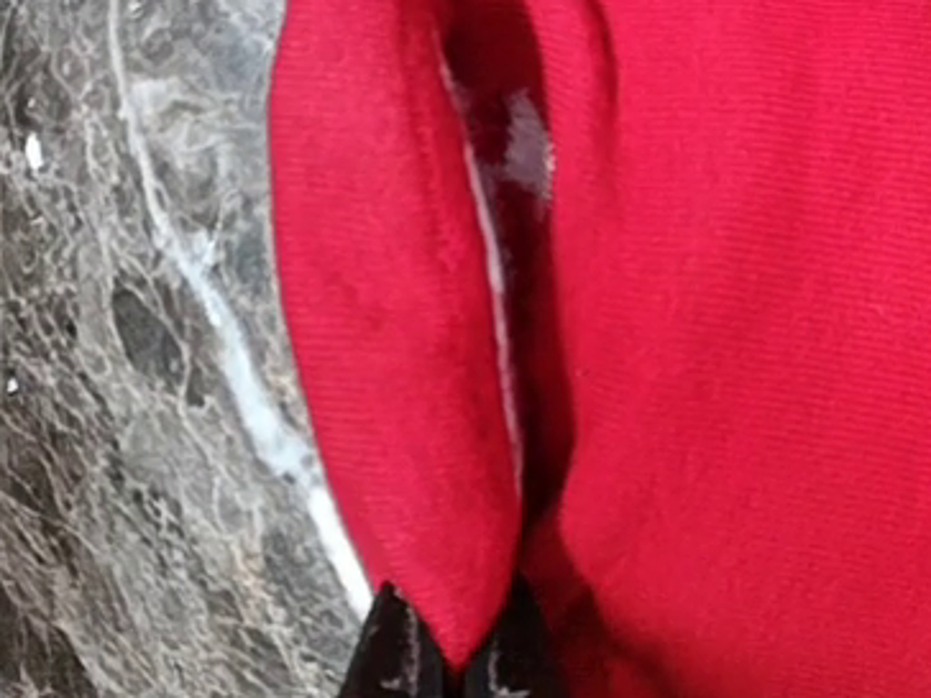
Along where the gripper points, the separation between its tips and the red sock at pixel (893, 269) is 0.9 cm.
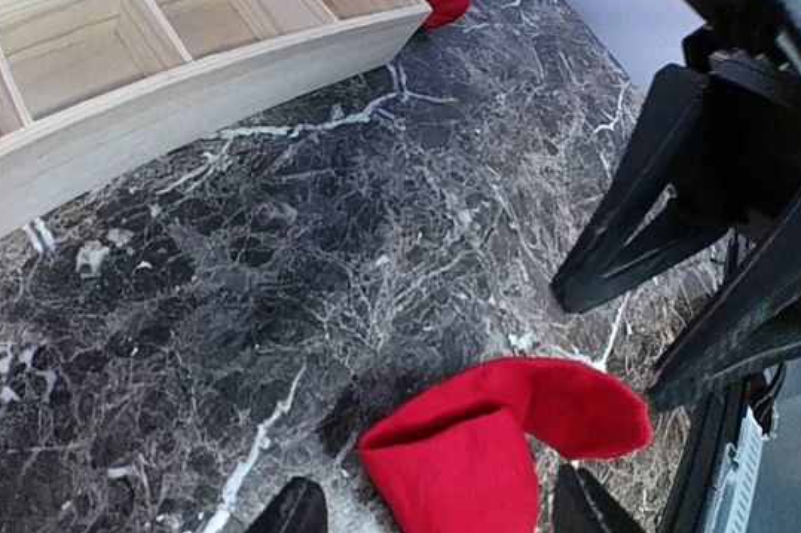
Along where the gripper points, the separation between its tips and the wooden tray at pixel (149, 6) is 14.7 cm.
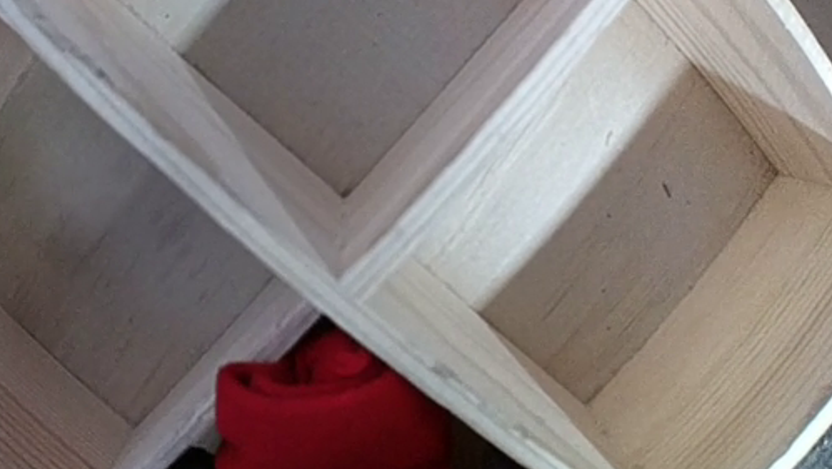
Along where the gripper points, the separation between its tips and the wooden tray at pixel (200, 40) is 4.8 cm.
